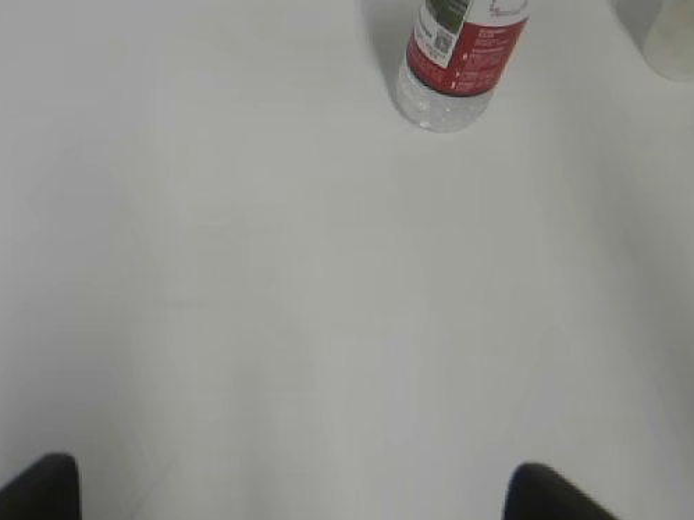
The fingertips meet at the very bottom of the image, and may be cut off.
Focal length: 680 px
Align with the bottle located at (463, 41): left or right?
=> right
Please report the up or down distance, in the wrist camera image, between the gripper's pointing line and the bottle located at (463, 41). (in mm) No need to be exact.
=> up: 78
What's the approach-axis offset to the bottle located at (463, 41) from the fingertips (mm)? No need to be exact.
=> 289
